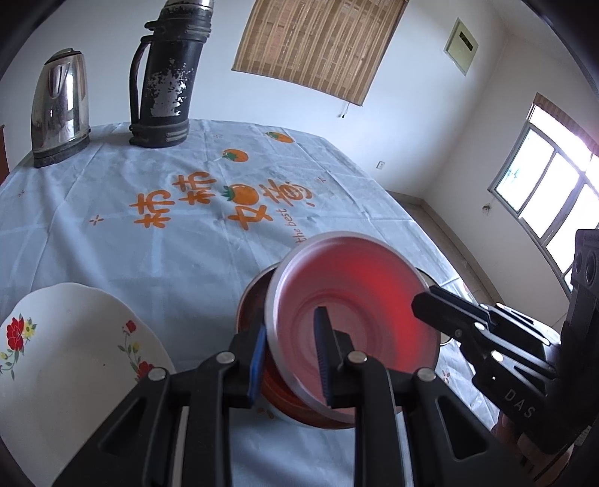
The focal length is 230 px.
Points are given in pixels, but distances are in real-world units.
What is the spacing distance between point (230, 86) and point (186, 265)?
1.653 meters

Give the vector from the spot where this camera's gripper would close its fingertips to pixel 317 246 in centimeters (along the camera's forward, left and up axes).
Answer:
(1.2, -1.6, 4.1)

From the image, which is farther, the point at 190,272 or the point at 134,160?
the point at 134,160

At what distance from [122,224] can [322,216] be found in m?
0.282

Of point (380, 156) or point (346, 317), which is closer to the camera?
point (346, 317)

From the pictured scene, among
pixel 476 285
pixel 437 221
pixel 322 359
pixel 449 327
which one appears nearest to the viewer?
pixel 322 359

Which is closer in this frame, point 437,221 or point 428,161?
point 428,161

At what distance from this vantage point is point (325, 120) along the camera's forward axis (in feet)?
5.642

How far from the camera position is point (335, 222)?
349mm

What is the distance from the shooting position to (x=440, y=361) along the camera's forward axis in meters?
0.221

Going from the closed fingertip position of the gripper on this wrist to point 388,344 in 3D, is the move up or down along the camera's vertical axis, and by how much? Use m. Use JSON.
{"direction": "down", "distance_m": 0.031}

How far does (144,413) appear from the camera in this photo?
0.150 ft

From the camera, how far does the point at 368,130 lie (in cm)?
191.2

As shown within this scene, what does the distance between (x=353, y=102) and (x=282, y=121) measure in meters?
0.674

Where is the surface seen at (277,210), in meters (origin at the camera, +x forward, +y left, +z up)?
(0.321, 0.021, 0.065)

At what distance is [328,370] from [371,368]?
0.015 m

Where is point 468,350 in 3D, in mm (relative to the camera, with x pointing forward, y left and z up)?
(88, -94, -51)

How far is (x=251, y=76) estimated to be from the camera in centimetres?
125.7

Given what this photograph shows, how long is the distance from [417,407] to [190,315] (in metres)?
0.176

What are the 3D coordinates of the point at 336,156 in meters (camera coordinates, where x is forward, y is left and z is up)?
(0.610, -0.127, 0.289)

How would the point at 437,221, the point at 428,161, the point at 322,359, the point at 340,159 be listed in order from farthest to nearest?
the point at 437,221 > the point at 428,161 > the point at 340,159 > the point at 322,359

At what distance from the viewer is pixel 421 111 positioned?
6.056 feet

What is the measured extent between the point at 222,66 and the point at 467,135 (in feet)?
10.210

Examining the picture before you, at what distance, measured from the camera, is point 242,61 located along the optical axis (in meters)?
1.158

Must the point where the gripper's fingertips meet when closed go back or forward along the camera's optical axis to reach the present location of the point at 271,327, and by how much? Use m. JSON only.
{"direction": "back", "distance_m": 0.028}

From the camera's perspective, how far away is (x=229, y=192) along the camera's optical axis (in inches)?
12.36

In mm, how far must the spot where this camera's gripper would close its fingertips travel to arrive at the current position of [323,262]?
43
